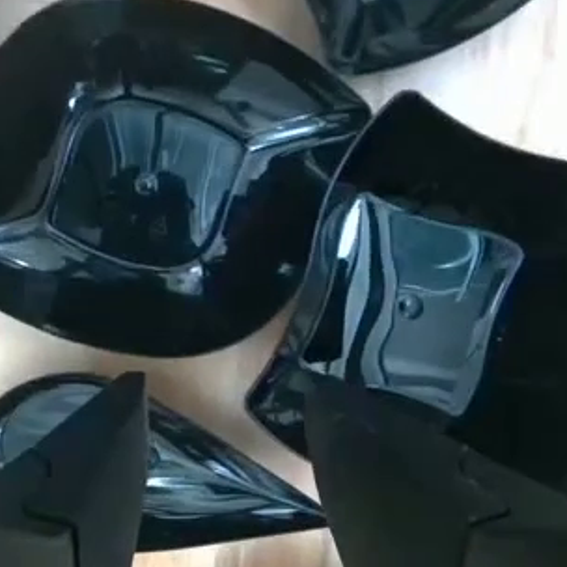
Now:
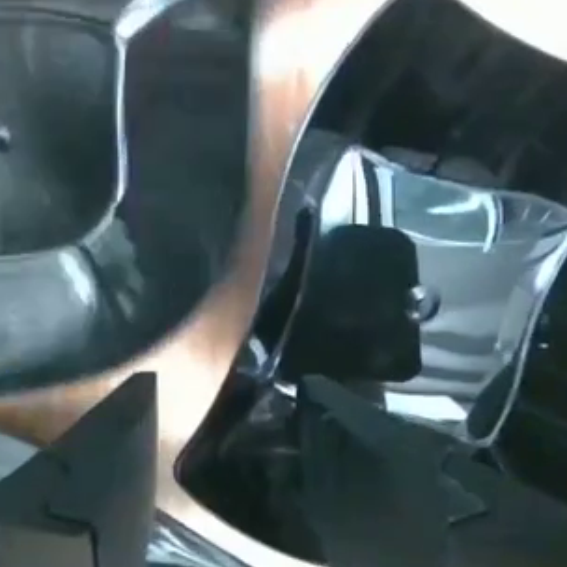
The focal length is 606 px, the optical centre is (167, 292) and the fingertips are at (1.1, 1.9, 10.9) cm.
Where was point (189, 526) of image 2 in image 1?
[240, 450]
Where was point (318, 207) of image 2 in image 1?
[336, 235]
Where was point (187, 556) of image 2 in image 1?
[230, 477]
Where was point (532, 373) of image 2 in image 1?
[490, 359]
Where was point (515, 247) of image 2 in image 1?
[477, 268]
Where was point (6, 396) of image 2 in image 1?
[131, 356]
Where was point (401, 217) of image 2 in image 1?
[396, 244]
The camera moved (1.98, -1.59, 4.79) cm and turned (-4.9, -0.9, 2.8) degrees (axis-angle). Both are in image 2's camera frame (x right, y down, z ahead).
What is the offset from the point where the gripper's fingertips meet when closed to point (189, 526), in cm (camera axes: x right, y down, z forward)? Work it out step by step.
Match in image 1: (240, 450)
Lens distortion: small
Corrected for the turn = (240, 450) rotated by (4.9, 0.9, -2.8) degrees = (255, 392)
Disparity in y = 392 − 526 = -134 px
Pixels from centre = 392 − 292 = 100 px
Depth = (focal length × move down − pixels from centre × move ahead) / disparity = (606 × (-1.59) − 100 × 4.79) / (-134) = (-963.54 − 479) / (-134) = -1442.54 / (-134) = 10.8 cm
Right of the camera = (x − centre x) × depth / focal length = (189 − 167) × 10.8 / 606 = 0.4 cm
Down from the camera = (y − centre y) × depth / focal length = (526 − 292) × 10.8 / 606 = 4.2 cm
From the fingertips = (right, down, depth) − fingertips = (0.4, 4.2, 10.8) − (1.1, 1.9, 10.9) = (-0.7, 2.3, -0.1) cm
Is that point where the fingertips would close? no
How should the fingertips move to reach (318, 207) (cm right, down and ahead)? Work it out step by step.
Match in image 1: (336, 235)
Lens distortion: small
Corrected for the turn = (336, 235) rotated by (4.9, 0.9, -2.8) degrees = (344, 173)
Disparity in y = 173 − 207 = -34 px
Pixels from centre = 173 − 292 = -119 px
Depth = (focal length × move down − pixels from centre × move ahead) / disparity = (606 × (-1.59) − (-119) × 4.79) / (-34) = (-963.54 − (-570.01)) / (-34) = -393.53 / (-34) = 11.6 cm
Right of the camera = (x − centre x) × depth / focal length = (318 − 167) × 11.6 / 606 = 2.9 cm
Down from the camera = (y − centre y) × depth / focal length = (207 − 292) × 11.6 / 606 = -1.6 cm
From the fingertips = (right, down, depth) − fingertips = (2.9, -1.6, 11.6) − (1.1, 1.9, 10.9) = (1.8, -3.5, 0.7) cm
Is that point where the fingertips would close? no
